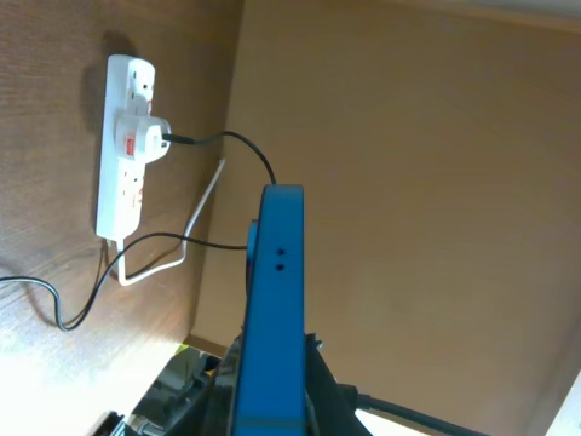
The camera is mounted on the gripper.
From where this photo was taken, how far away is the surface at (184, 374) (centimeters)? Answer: Approximately 276.0 centimeters.
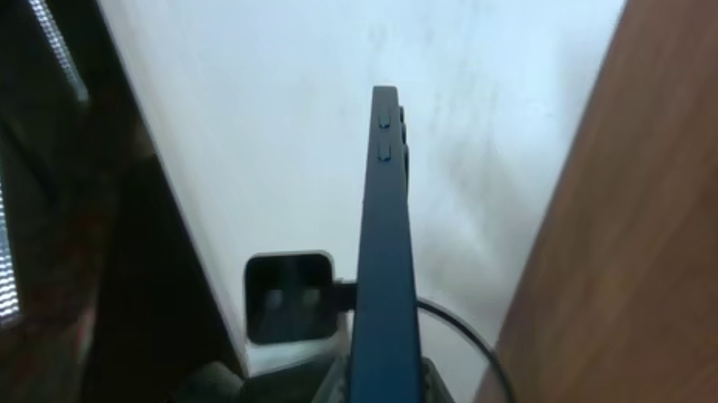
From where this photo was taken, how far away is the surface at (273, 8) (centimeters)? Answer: Approximately 35.7 centimeters.
